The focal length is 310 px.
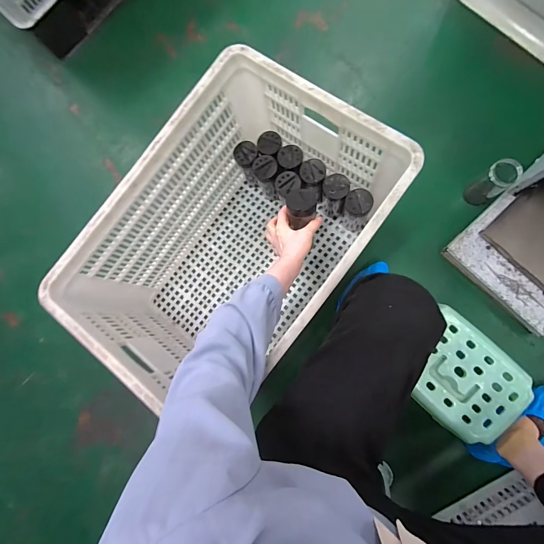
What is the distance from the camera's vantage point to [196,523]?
0.605ft

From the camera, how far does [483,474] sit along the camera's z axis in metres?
0.710

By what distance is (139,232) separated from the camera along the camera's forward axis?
67.9 cm

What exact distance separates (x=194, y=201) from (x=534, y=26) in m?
0.978

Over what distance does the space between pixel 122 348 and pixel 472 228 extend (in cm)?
83.6

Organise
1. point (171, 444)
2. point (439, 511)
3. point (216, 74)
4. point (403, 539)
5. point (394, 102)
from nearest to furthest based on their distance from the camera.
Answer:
1. point (171, 444)
2. point (403, 539)
3. point (216, 74)
4. point (439, 511)
5. point (394, 102)

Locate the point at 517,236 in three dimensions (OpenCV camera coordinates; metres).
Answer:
(0.591, -0.085, 0.744)

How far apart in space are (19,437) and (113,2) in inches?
54.23

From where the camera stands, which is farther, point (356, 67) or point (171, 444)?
point (356, 67)

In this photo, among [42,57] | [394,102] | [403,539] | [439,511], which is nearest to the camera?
[403,539]

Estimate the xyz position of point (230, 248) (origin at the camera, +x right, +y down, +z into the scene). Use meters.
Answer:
(-0.118, -0.067, 0.884)

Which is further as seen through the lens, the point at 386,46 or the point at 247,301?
the point at 386,46

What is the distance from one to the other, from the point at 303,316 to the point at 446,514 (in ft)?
2.112

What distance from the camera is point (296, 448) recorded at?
43.7cm

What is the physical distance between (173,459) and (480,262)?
802 millimetres

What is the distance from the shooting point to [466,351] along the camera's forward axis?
62.2 cm

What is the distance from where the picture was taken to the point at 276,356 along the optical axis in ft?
1.599

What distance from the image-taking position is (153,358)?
0.621 metres

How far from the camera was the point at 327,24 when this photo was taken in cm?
90.5

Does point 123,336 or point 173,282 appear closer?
point 123,336

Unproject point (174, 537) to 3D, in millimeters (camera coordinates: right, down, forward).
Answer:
(-56, 153, 178)

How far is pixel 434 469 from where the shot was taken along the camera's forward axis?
730 millimetres

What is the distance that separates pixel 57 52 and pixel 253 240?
2.967 feet
